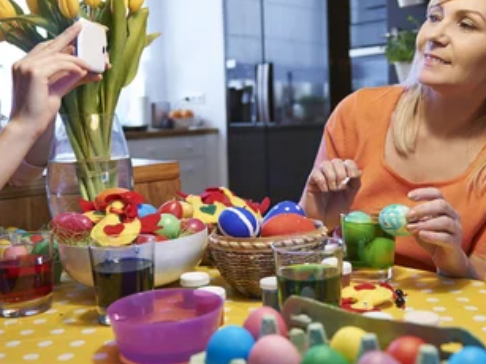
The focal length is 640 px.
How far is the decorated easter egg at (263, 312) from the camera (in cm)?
70.2
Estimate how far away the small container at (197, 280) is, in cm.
105.3
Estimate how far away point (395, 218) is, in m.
1.04
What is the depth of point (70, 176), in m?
1.24
